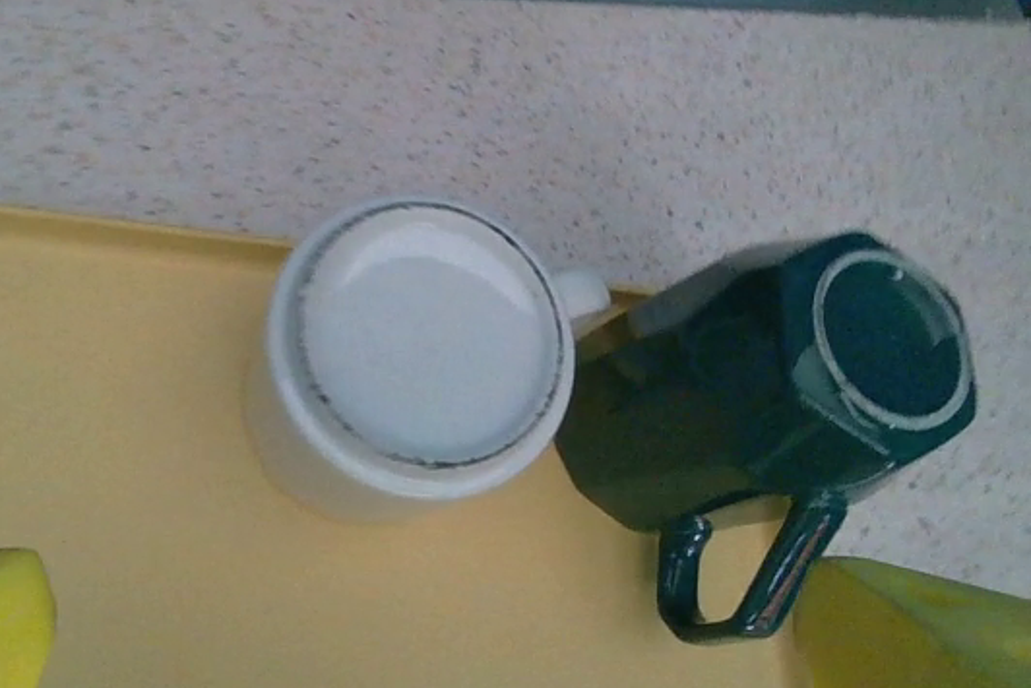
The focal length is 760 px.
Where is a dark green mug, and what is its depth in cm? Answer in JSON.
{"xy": [801, 369], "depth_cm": 18.0}
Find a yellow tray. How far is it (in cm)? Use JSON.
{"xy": [24, 435], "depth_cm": 23.1}
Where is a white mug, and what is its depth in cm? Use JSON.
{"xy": [415, 347], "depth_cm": 18.6}
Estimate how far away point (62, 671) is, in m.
0.214
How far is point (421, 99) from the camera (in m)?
0.314
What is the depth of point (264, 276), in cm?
26.7
